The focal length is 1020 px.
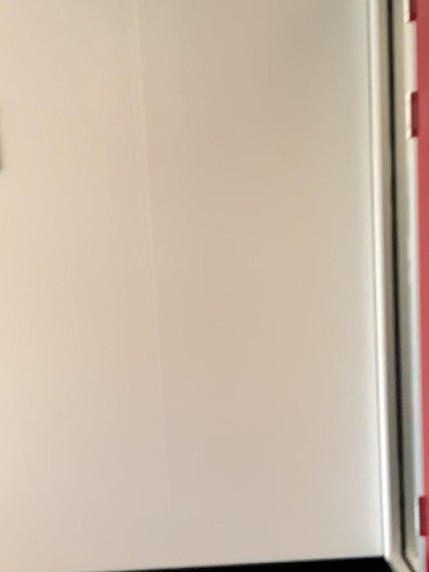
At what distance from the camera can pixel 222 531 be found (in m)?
3.55

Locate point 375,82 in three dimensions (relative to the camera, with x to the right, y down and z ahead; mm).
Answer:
(519, -654, 3385)

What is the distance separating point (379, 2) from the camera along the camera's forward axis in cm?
332

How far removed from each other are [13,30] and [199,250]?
0.93 metres

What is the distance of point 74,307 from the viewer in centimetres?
345

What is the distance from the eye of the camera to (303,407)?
3.52m

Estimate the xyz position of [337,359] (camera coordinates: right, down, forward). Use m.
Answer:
(0.42, 0.25, 3.51)

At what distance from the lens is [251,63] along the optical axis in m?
3.39

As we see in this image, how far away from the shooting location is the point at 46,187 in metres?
3.40

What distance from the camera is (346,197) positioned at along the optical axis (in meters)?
3.46

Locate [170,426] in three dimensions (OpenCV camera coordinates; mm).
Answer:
(-152, 483, 3501)

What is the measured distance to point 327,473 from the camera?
3.54 metres

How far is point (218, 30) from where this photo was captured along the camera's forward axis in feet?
11.1
